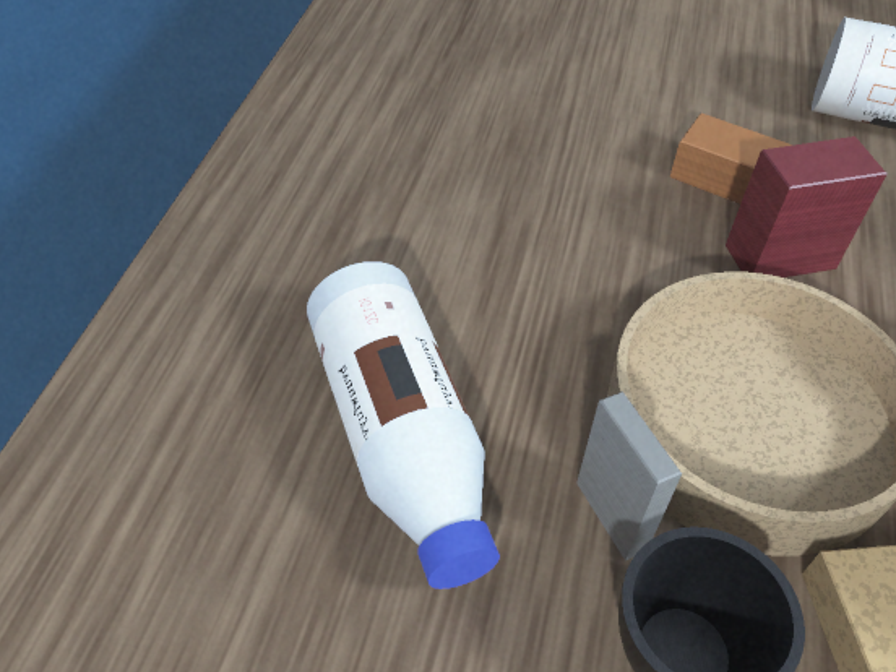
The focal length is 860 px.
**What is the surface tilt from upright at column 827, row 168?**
~90°

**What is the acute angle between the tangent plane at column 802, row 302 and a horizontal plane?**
~90°

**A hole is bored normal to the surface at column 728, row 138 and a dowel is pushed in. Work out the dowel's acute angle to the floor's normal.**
~0°

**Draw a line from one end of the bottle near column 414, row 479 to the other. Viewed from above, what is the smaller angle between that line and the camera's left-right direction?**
~70°

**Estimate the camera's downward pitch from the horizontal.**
~51°

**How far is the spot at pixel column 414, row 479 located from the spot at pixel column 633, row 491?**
~8.6 centimeters

